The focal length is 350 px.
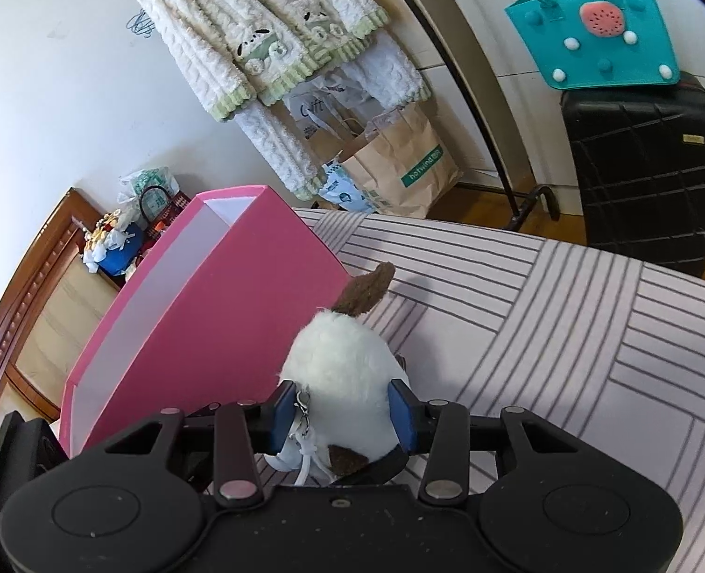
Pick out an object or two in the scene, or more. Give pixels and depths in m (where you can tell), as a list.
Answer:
- brown paper bag (400, 169): 0.978 m
- striped bedcover (553, 337): 0.159 m
- plush toy (344, 360): 0.151 m
- pink box (232, 305): 0.215 m
- cream knitwear (260, 48): 0.677 m
- teal bag (596, 38)

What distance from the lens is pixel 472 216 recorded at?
114.8 centimetres

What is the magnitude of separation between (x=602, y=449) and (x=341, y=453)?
11.9 cm

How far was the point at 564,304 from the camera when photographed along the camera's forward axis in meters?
0.166

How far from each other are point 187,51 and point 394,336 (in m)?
0.826

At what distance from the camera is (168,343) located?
0.623 feet

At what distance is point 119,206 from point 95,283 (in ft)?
1.008

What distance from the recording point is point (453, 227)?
0.831ft

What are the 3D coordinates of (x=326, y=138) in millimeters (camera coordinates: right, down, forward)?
(-101, -592, 1301)

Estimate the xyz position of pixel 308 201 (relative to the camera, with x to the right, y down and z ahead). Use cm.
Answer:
(-19.6, -39.0, 154.8)

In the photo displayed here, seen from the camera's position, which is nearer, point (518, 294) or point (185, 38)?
point (518, 294)

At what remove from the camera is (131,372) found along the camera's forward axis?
17.6 centimetres

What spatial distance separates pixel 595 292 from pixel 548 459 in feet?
0.454

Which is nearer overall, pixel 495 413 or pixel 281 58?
pixel 495 413

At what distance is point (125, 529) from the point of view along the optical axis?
3.7cm

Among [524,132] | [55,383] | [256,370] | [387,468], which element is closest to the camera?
[387,468]

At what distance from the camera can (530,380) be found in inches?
6.03

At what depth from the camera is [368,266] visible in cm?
28.0
